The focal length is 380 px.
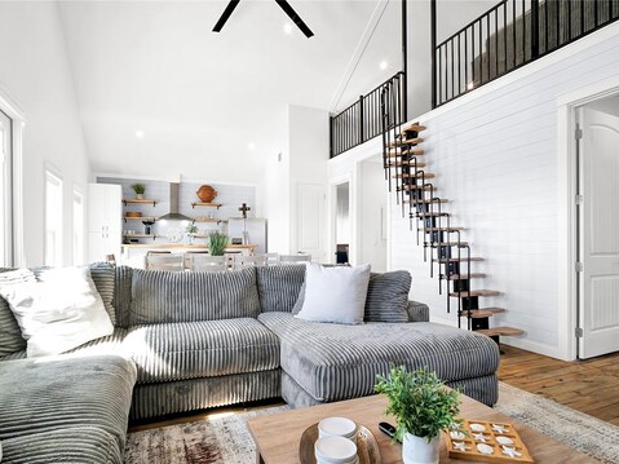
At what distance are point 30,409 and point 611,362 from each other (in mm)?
4263

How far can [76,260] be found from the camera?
21.9ft

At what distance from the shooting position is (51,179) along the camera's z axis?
15.9ft

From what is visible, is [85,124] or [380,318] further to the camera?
[85,124]

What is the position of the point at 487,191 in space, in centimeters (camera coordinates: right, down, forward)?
(199, -45, 424)

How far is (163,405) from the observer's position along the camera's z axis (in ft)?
7.44

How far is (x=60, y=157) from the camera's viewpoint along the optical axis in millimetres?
5146

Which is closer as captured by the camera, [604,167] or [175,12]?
[604,167]

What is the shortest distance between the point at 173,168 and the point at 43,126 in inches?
176

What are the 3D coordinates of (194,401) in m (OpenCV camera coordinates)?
(-0.70, 1.03, 2.33)

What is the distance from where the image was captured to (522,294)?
389 centimetres

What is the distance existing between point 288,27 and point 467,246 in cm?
381

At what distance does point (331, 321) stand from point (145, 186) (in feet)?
24.4

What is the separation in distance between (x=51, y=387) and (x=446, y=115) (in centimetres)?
472

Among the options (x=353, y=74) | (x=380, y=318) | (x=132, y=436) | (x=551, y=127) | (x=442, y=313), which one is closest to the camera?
(x=132, y=436)

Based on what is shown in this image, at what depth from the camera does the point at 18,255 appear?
355 cm

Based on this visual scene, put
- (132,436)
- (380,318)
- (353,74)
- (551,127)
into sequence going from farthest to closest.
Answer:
1. (353,74)
2. (551,127)
3. (380,318)
4. (132,436)

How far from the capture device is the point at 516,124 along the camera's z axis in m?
3.88

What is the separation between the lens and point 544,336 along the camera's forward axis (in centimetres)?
366

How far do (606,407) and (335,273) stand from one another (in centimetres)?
199

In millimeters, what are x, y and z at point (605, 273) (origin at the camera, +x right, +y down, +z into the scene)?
(2809, 392, 3601)

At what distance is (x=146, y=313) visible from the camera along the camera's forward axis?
110 inches
